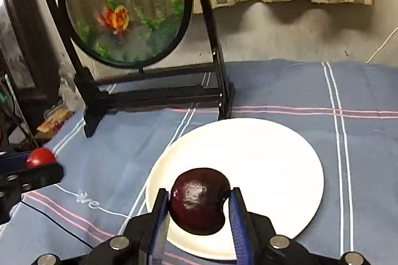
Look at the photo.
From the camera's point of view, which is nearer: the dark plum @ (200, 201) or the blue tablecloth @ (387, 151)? The dark plum
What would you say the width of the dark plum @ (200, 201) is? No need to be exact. Approximately 1 inch
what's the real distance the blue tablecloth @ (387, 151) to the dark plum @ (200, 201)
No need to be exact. Approximately 14 inches
